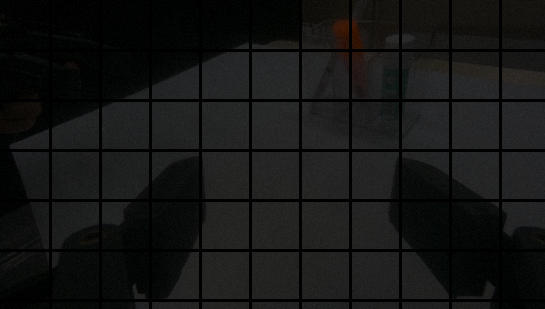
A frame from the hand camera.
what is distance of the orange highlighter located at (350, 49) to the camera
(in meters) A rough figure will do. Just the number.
0.28
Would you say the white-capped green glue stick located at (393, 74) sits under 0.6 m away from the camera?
Yes.
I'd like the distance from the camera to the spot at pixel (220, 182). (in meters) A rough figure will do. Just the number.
0.29
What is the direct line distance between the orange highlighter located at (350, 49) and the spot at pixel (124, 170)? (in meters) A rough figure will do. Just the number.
0.29
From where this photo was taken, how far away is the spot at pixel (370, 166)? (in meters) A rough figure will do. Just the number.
0.28
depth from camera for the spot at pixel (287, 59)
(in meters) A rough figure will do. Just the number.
0.54
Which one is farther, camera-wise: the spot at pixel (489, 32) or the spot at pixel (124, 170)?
spot at pixel (489, 32)
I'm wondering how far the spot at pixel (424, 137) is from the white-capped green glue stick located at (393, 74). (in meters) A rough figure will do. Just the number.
0.08
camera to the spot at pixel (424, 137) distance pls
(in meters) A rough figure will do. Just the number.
0.30
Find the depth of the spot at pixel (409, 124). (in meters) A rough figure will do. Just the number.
0.30
